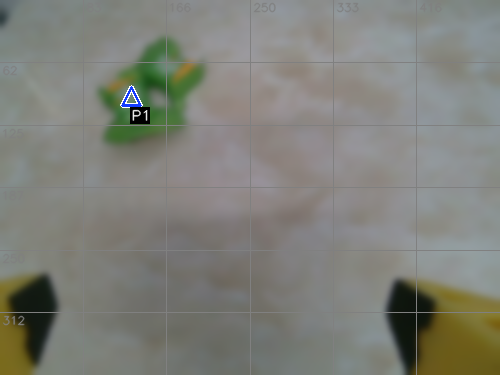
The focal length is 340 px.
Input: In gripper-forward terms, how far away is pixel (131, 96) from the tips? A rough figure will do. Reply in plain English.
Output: That'd be 216 mm.
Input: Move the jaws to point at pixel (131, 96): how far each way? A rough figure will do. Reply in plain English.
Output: 77 mm to the left and 3 mm up.
